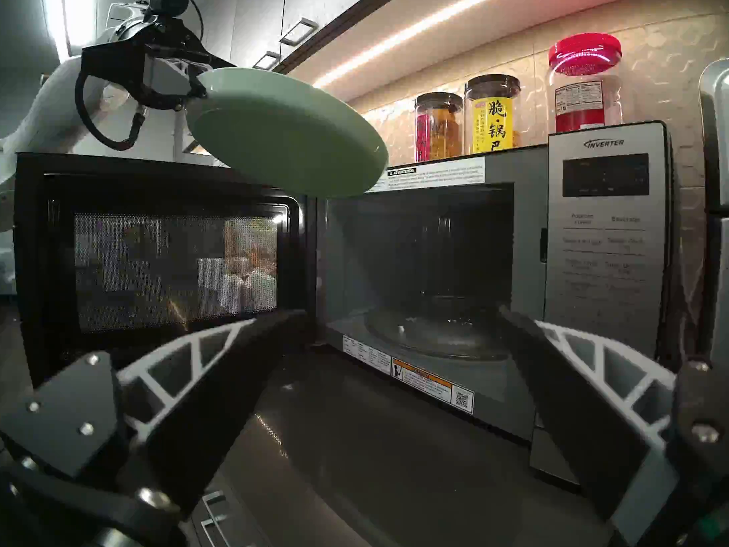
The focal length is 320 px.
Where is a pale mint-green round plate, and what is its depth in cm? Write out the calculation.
Position in the image: (274, 128)
Endpoints: (196, 98), (382, 171)
Size in pixels = sqrt((382 - 196)^2 + (171 - 98)^2) = 200 px
Real size ≈ 14.9 cm
Depth = focal length * real size / size in pixels = 320 * 14.9 / 200 = 23.8 cm
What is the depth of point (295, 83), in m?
0.204
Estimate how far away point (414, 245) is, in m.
0.739
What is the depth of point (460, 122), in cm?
62.8
